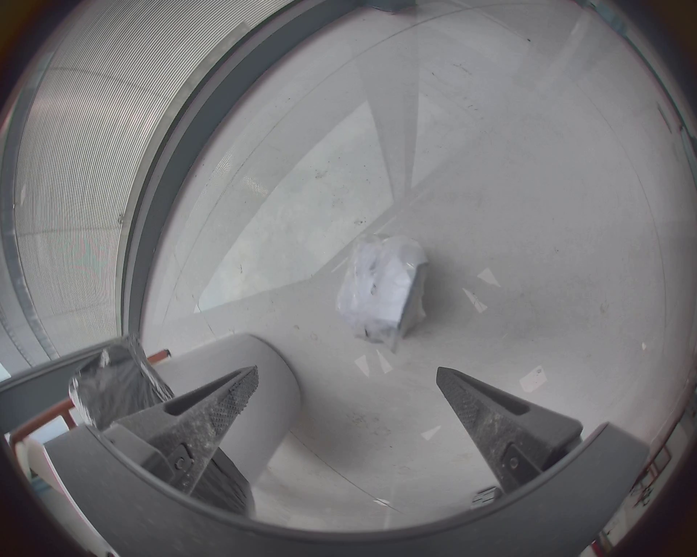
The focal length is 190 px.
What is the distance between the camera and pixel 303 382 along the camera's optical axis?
25.6 centimetres

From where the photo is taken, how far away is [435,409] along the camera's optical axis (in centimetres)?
20.5

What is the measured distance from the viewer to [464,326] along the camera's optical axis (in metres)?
0.185

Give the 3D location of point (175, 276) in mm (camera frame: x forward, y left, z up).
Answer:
(322, 378, 7)

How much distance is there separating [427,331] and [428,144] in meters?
0.209

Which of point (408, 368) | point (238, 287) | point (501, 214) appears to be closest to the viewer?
point (501, 214)

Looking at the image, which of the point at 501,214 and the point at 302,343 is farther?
the point at 302,343

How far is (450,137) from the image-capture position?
0.162 meters

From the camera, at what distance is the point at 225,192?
0.255 meters

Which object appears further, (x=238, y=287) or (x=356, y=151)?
(x=238, y=287)

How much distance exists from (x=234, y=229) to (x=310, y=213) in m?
0.133

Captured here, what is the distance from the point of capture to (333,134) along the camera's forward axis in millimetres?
198

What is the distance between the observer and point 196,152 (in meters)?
0.259

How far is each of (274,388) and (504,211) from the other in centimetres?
34.5

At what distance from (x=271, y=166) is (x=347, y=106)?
0.129 metres

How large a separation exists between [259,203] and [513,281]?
331 millimetres

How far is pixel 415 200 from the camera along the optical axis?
0.184 m

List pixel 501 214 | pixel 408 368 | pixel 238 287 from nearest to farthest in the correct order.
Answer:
1. pixel 501 214
2. pixel 408 368
3. pixel 238 287

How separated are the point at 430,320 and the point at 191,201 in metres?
0.448

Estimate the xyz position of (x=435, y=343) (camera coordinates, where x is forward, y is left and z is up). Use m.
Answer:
(0.196, -0.099, -0.074)

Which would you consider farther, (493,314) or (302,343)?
(302,343)

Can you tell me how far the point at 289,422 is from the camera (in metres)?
0.212

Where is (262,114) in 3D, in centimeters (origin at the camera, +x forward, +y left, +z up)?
(22.1, 13.5, 26.0)
